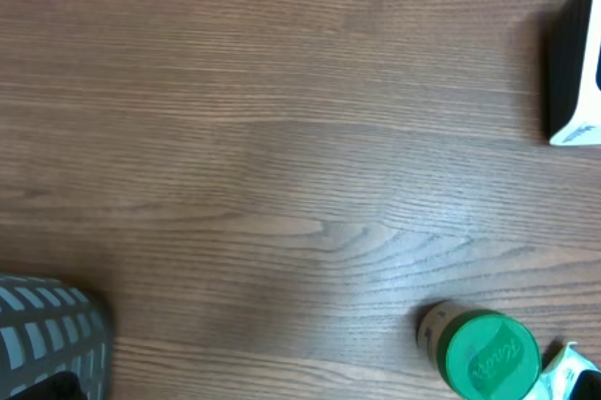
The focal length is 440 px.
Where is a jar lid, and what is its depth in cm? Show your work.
Location: (491, 352)
Edges: (458, 327), (524, 393)
Apparent size = √((524 - 458)² + (393 - 327)²) = 93 px
Physical size ≈ 6.4 cm
Depth = focal length × physical size / apparent size = 440 × 6.4 / 93 = 30.3 cm
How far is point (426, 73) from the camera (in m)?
0.386
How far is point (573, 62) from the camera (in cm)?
33.1
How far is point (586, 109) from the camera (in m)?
0.322
